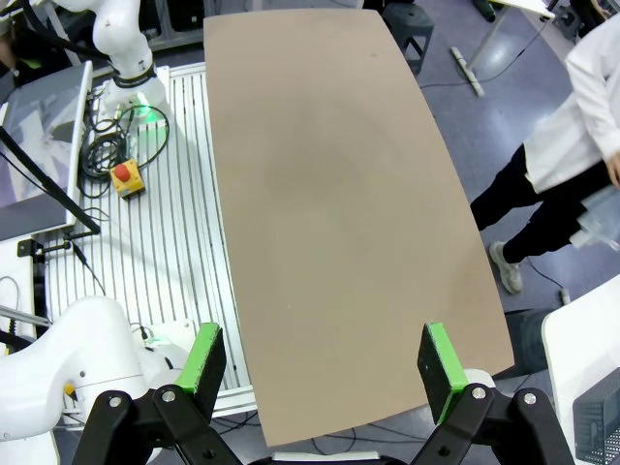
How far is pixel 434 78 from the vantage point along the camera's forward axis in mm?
2181

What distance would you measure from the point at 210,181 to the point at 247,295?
0.38m

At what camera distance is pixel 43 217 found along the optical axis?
752 mm

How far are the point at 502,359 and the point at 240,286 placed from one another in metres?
0.63

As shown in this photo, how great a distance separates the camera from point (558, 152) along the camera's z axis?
834mm

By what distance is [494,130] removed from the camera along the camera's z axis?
2115 millimetres

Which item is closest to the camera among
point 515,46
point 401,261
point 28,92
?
point 401,261

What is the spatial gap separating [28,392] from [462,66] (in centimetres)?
284.0

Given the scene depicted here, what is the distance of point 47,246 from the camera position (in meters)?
0.77

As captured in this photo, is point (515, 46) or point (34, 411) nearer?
point (34, 411)

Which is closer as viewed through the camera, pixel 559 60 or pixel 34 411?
pixel 34 411

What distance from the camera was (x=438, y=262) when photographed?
769mm

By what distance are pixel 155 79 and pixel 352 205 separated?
2.237ft

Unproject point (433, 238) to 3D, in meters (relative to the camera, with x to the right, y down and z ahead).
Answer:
(0.284, -0.003, 0.785)

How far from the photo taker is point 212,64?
0.87 meters

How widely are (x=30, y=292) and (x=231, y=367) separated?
56.8 cm

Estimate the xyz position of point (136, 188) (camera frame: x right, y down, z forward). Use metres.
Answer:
(-0.464, -0.136, 0.842)

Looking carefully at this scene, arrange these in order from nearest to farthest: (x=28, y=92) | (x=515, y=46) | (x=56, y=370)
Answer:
(x=56, y=370) → (x=28, y=92) → (x=515, y=46)

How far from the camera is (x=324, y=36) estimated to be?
960 mm

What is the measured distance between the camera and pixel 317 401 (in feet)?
2.10

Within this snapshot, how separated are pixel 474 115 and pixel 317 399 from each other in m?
2.19

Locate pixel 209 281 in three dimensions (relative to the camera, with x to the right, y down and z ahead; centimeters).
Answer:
(-24.9, 10.1, 83.0)

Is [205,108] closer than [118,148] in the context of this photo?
No
